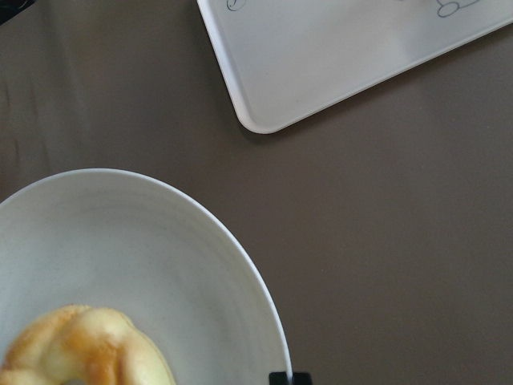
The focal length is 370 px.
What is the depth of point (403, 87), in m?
0.35
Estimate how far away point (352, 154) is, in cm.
36.2
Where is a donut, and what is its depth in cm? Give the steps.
Position in the image: (93, 345)
Edge pixels: (10, 344), (154, 344)
Span in pixels = 154 - 10 = 144 px
Actual span: about 7.0 cm
Depth = focal length * actual span / span in pixels = 370 * 7.0 / 144 = 18.0 cm
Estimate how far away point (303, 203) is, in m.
0.37
